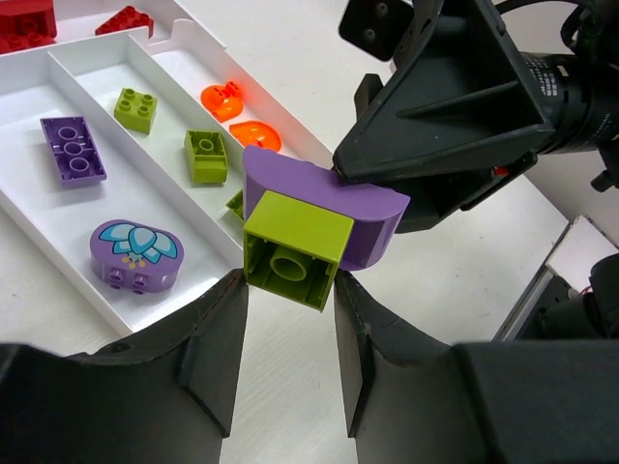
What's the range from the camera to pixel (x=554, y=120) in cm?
By my estimate, pixel (x=554, y=120) is 19.6 cm from the camera.

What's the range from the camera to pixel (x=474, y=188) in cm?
By my estimate, pixel (x=474, y=188) is 18.3 cm from the camera.

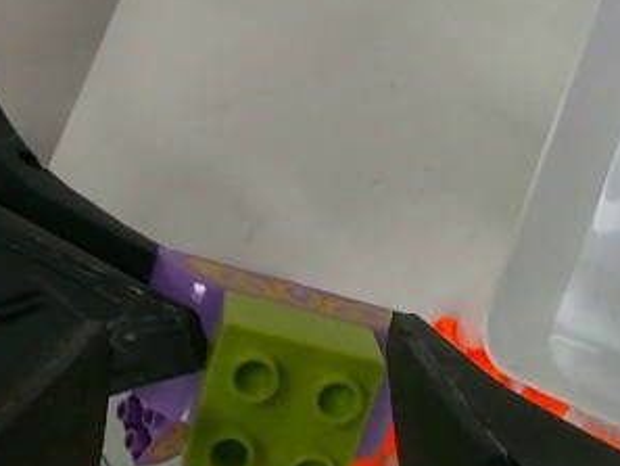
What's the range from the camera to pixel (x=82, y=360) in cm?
By my estimate, pixel (x=82, y=360) is 12.7 cm from the camera.

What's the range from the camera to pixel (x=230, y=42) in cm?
By my estimate, pixel (x=230, y=42) is 48.6 cm from the camera.

